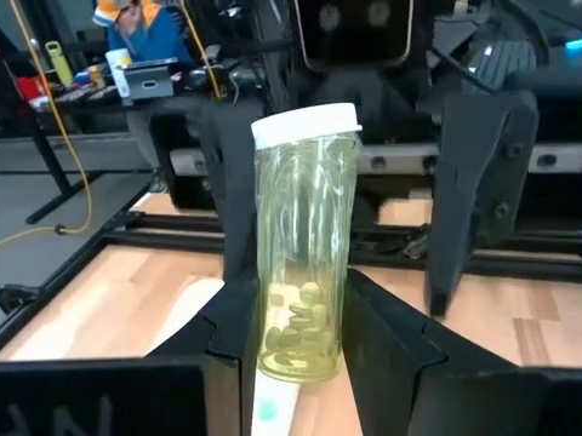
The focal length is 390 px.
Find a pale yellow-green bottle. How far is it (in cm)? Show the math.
Pixel: (302, 242)
Edge pixels: (306, 109), (311, 380)
Apparent span = sqrt((311 - 306)^2 + (380 - 109)^2) = 271 px
Actual span: about 6.6 cm
Depth = focal length * actual span / apparent span = 390 * 6.6 / 271 = 9.5 cm
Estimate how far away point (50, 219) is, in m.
2.854
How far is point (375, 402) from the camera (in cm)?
7.5
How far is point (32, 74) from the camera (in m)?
2.353
